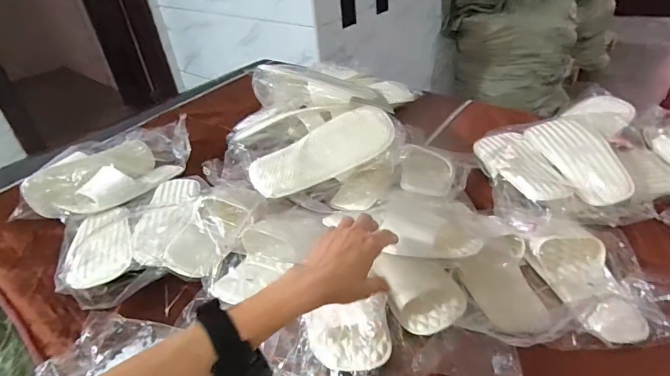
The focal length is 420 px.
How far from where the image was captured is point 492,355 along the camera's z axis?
48.3cm

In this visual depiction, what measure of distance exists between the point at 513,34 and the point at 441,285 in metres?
2.489

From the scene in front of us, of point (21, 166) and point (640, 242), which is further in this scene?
point (21, 166)

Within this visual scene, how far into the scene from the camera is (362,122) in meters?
0.779

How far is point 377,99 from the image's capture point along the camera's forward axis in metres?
0.883

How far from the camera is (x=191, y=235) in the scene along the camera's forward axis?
64.9 cm

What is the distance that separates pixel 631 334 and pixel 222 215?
58.7cm

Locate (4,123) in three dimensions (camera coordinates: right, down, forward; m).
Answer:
(-1.762, -0.343, 2.231)

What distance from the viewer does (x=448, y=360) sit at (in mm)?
487

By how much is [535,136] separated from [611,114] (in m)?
0.137

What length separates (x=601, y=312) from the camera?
0.477 m

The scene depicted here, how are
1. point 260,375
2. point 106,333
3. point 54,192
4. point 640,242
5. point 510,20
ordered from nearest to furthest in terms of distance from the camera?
point 260,375, point 106,333, point 640,242, point 54,192, point 510,20

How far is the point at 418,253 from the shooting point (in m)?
0.542

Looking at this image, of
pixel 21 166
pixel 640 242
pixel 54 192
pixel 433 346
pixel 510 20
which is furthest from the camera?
pixel 510 20

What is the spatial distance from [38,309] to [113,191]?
0.227 metres

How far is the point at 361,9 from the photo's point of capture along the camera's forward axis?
6.616 feet

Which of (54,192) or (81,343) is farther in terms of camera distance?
(54,192)

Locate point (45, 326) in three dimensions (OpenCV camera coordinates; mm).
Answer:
(-418, 200, 603)

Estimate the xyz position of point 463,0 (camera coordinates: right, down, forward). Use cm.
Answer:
(80.4, -117.7, 262.0)

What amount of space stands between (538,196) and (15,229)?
94.6 cm

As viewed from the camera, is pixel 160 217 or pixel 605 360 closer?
pixel 605 360

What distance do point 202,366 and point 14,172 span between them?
92.9 cm

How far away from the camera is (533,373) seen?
1.717 ft
